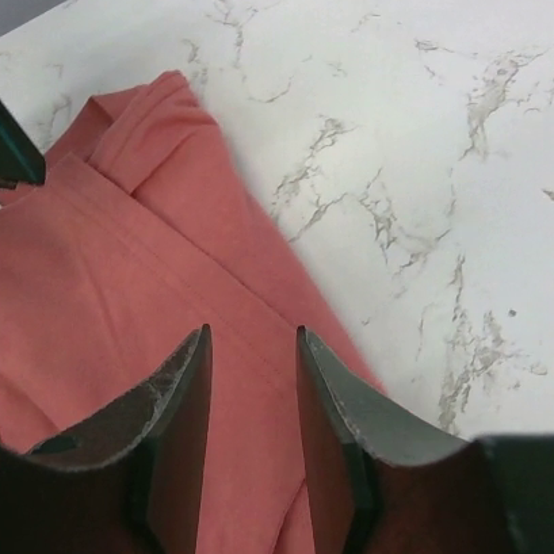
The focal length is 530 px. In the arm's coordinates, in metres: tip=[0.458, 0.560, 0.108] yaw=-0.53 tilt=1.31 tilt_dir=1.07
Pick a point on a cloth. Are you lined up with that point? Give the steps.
Cloth: at (0, 324)
Spot straight below the gripper: (273, 400)
Error right in the image ≈ -0.121 m
Error up in the image ≈ 0.035 m
Image right, in the arm's axes = (cos(yaw), sin(yaw)) = (cos(-0.53), sin(-0.53)) = (0.863, -0.506)
Image up, in the arm's axes = (-sin(yaw), cos(yaw)) = (0.506, 0.863)
Move = error right × image right + error up × image up = -0.121 × (0.863, -0.506) + 0.035 × (0.506, 0.863) = (-0.087, 0.091) m
Target = tip + move = (0.458, 0.560) + (-0.087, 0.091) = (0.371, 0.651) m
Length of the move = √((-0.087)² + 0.091²) = 0.126 m
Lined up (within 0.02 m)? 0.126 ≥ 0.02, so no
